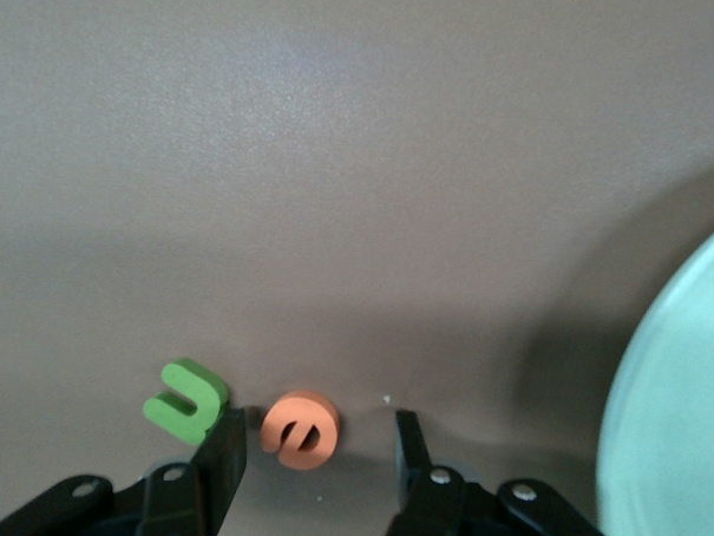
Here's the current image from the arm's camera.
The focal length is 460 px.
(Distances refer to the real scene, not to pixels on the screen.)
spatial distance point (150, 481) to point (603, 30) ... 7.2 in
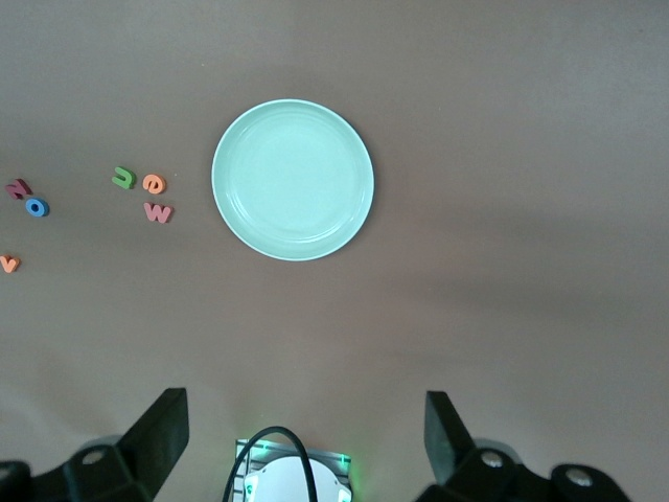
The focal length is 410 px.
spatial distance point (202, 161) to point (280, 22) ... 7.5 in
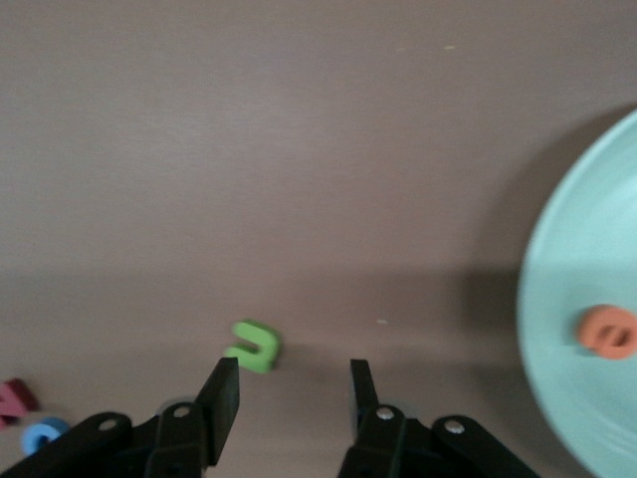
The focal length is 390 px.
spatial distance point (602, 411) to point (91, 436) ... 8.6 in
